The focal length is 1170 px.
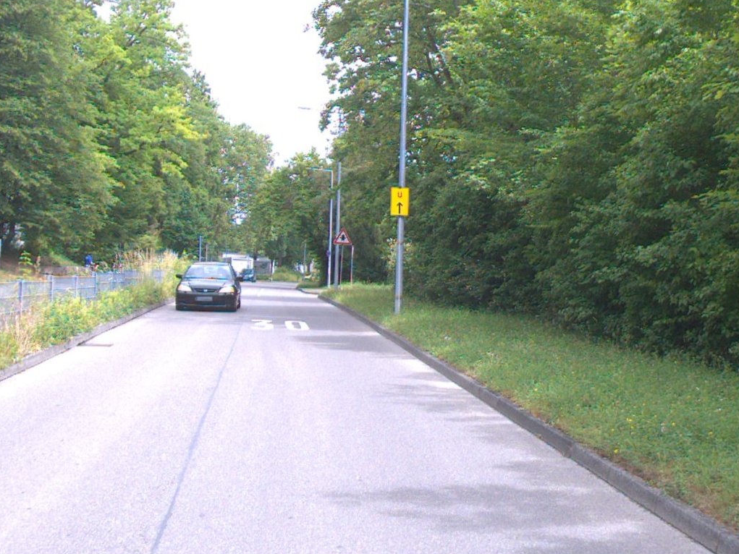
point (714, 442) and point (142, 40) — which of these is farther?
point (142, 40)

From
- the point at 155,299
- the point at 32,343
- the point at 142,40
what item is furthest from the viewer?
the point at 142,40

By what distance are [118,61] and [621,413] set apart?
61138 millimetres

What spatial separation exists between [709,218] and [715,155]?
8.60 feet

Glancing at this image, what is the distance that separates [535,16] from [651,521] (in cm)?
1443

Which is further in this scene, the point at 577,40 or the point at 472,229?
the point at 472,229

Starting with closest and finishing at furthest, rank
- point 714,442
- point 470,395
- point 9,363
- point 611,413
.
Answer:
1. point 714,442
2. point 611,413
3. point 470,395
4. point 9,363

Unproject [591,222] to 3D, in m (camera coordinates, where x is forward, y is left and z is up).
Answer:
(16.88, -3.23, 0.75)

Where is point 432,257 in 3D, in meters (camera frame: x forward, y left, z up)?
(30.71, -1.66, 0.51)

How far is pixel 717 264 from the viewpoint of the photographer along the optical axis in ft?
43.1

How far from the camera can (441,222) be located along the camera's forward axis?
28.4 m

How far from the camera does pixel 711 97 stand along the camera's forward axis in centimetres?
1251

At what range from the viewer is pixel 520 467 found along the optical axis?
8587 mm

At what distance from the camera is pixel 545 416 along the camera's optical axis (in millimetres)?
10608

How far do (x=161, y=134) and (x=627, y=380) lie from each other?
195 feet

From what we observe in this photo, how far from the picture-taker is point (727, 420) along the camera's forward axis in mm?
8281

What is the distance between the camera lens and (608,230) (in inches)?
648

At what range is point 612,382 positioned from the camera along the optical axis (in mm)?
10935

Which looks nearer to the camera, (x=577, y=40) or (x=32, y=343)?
(x=32, y=343)

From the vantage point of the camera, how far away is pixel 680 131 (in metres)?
14.3

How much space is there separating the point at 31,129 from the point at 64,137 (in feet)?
8.58

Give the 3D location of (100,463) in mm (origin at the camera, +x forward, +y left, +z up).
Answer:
(8722, 1974, -1311)

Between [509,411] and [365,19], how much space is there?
74.8 feet
